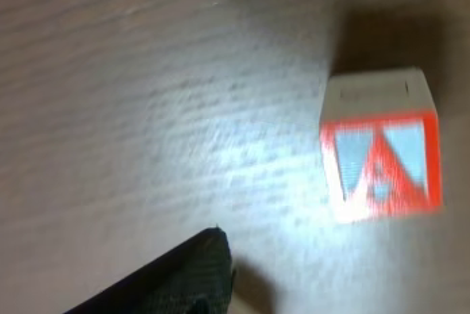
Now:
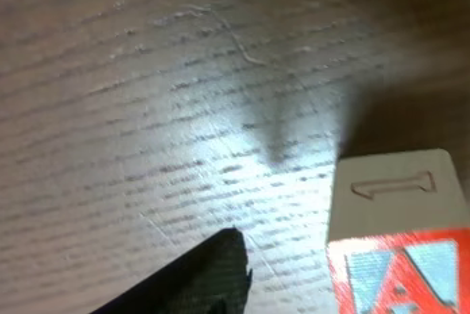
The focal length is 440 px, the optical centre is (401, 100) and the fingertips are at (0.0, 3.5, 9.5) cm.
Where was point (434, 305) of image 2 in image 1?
[407, 185]
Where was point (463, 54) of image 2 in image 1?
out of view
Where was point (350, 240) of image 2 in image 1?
[338, 123]
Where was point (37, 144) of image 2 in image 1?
[77, 59]
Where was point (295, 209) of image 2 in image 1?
[292, 124]
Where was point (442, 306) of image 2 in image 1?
[414, 187]
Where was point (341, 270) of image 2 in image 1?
[330, 147]
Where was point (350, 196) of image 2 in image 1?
[339, 100]
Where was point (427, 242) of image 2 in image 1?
[400, 125]
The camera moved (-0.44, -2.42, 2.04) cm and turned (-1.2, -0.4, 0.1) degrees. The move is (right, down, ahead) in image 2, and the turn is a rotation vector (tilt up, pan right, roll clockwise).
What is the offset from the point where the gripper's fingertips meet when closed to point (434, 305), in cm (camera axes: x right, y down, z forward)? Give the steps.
Same point in image 1: (407, 185)
Lens distortion: small
With the camera's turn undone = (407, 185) rotated by (1.2, 0.4, -0.1) degrees = (410, 175)
Shift in y = 175 - 305 = -130 px
Pixels from centre = 175 - 100 = 75 px
Depth = (focal length * move down - pixels from centre * move ahead) / shift = (440 * (-2.42) - 75 * 2.04) / (-130) = (-1064.8 - 153) / (-130) = -1217.8 / (-130) = 9.4 cm
Right of the camera = (x - centre x) * depth / focal length = (434 - 401) * 9.4 / 440 = 0.7 cm
Down from the camera = (y - centre y) * depth / focal length = (305 - 100) * 9.4 / 440 = 4.4 cm
From the fingertips = (right, down, depth) - fingertips = (0.7, 4.4, 9.4) - (0.0, 3.5, 9.5) = (0.7, 0.9, -0.1) cm
Between the fingers? yes
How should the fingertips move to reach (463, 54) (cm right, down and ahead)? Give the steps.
Same point in image 1: out of view, so can't triangulate
Depth by eye: about 10.2 cm
Right of the camera = (x - centre x) * depth / focal length = (463 - 401) * 10.2 / 440 = 1.4 cm
Down from the camera = (y - centre y) * depth / focal length = (54 - 100) * 10.2 / 440 = -1.1 cm
From the fingertips = (right, down, depth) - fingertips = (1.4, -1.1, 10.2) - (0.0, 3.5, 9.5) = (1.4, -4.6, 0.7) cm
Between the fingers? no
